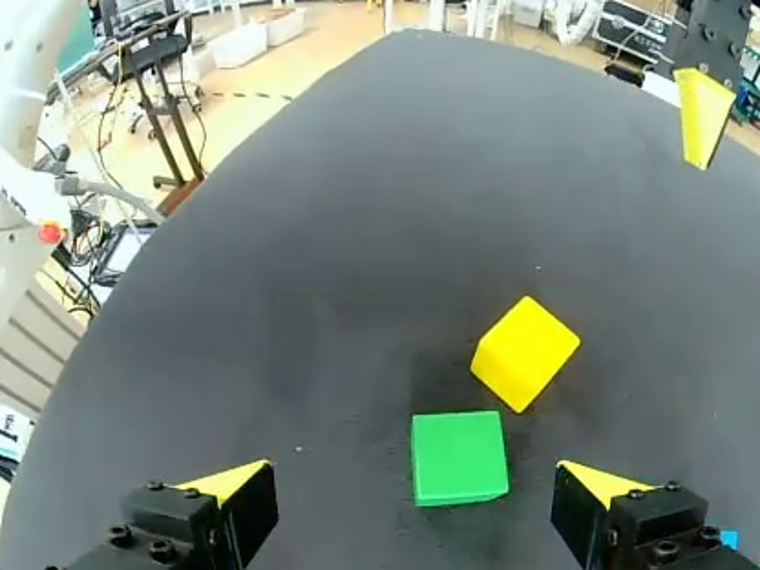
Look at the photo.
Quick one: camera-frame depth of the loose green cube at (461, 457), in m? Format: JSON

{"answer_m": 0.120}

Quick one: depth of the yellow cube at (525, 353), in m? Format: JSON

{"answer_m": 0.140}

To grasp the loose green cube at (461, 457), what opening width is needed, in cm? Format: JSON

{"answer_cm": 3.0}

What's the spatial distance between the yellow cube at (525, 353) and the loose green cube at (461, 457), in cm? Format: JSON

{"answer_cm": 4.6}

